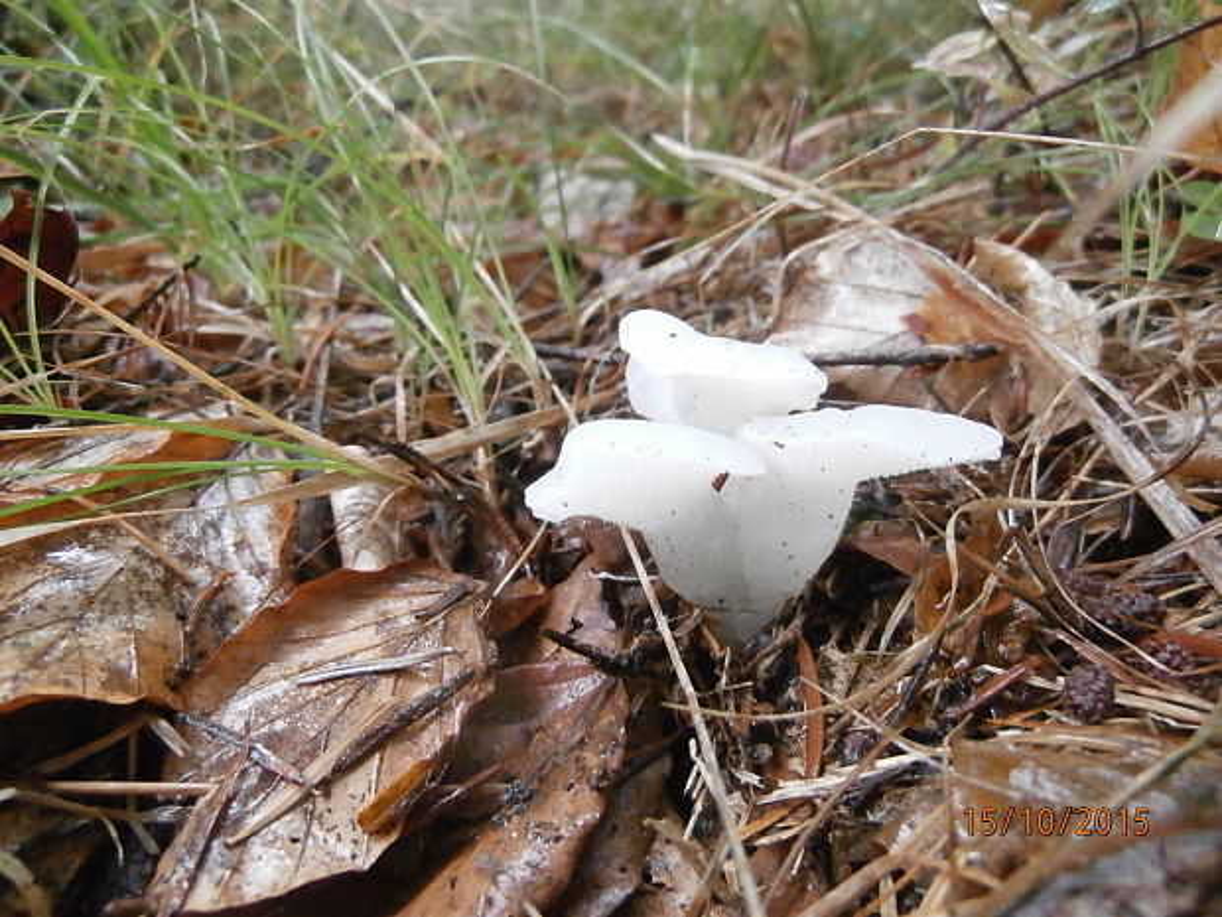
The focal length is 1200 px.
(1) What distance separates the dried seed pod at (x=1114, y=606) from the camera? Roughly is fine. Say it as you would aloud.
Solution: sixteen centimetres
(2) how far away is the white mushroom at (x=740, y=478) from the dried seed pod at (x=1114, y=606)
Roughly is fine. Say it as you would aloud.
Solution: five centimetres
(3) Measure how far the curled dry leaf at (x=923, y=312) and the spot at pixel (x=66, y=555) are from each other. Roughly is fine. Say it as you would aloud.
Solution: fifteen centimetres
